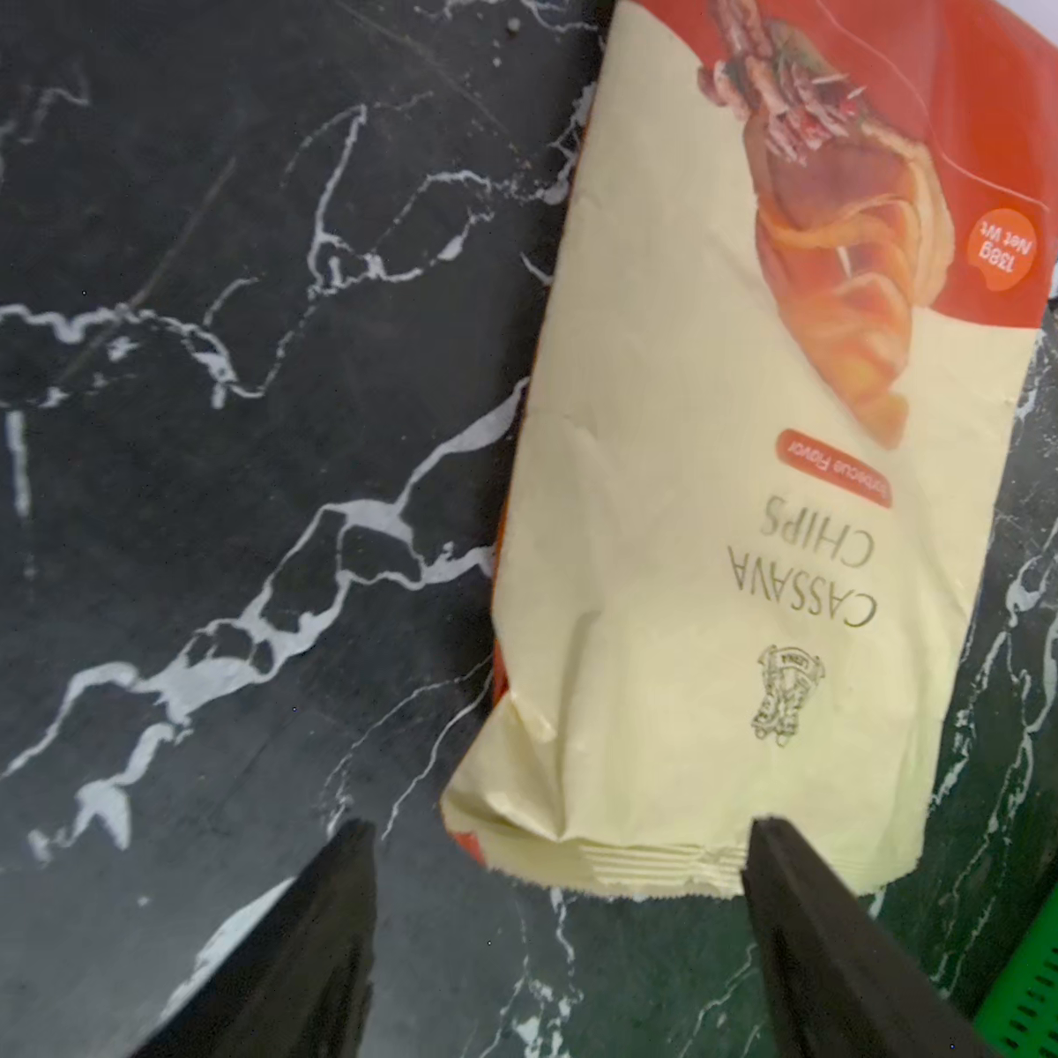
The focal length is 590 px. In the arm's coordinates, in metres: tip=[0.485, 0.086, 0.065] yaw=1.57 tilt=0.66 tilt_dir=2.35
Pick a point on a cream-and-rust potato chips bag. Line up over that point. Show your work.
Cream-and-rust potato chips bag: at (833, 170)
Spot straight below the gripper: (491, 764)
Error right in the picture ≈ 0.114 m
Error up in the picture ≈ 0.147 m
Picture right, in the arm's axes = (cos(yaw), sin(yaw)) = (cos(1.57), sin(1.57)) = (0.001, 1.000)
Picture up, in the arm's axes = (-sin(yaw), cos(yaw)) = (-1.000, 0.001)
Move = error right × picture right + error up × picture up = 0.114 × (0.001, 1.000) + 0.147 × (-1.000, 0.001) = (-0.147, 0.114) m
Target = tip + move = (0.485, 0.086) + (-0.147, 0.114) = (0.338, 0.200) m
Distance to move = √((-0.147)² + 0.114²) = 0.186 m
Lined up before the move (within 0.02 m)? 0.186 ≥ 0.02, so no
